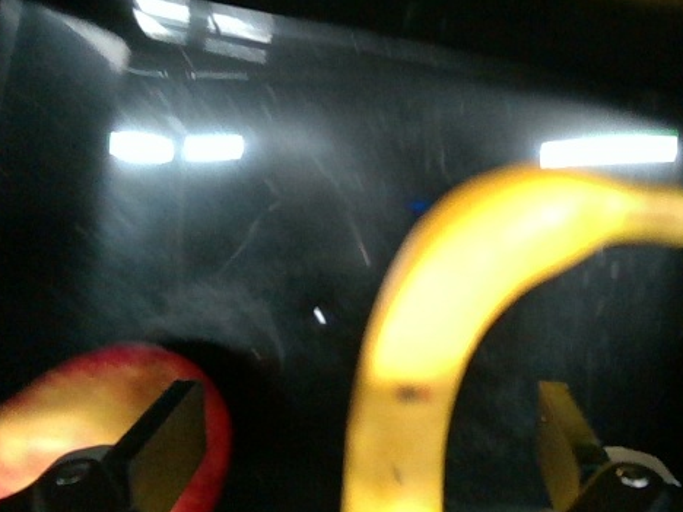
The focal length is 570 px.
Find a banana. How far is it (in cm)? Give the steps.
Location: (515, 225)
Endpoints: (343, 489), (599, 177)
Size in pixels = √((599 - 343)² + (489 - 177)²) = 404 px
Actual size ≈ 12.3 cm
Distance = focal length · actual size / size in pixels = 570 · 12.3 / 404 = 17.4 cm
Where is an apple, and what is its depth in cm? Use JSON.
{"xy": [82, 406], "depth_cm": 15.7}
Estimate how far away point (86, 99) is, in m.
0.215
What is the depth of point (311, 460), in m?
0.210
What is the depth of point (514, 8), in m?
0.175
